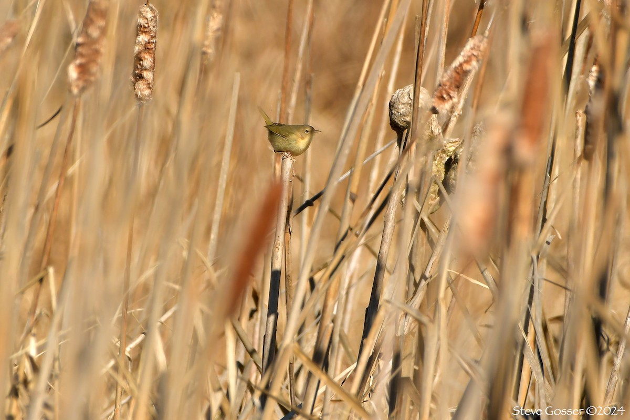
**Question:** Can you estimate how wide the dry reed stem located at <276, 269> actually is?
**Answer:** 0.02 meters

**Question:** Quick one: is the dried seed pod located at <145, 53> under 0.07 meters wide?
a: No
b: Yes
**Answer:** b: Yes

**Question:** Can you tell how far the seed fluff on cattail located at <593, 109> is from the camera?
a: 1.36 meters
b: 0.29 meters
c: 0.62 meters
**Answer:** a: 1.36 meters

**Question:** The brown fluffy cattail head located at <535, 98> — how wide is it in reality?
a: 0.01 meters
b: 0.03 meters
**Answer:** b: 0.03 meters

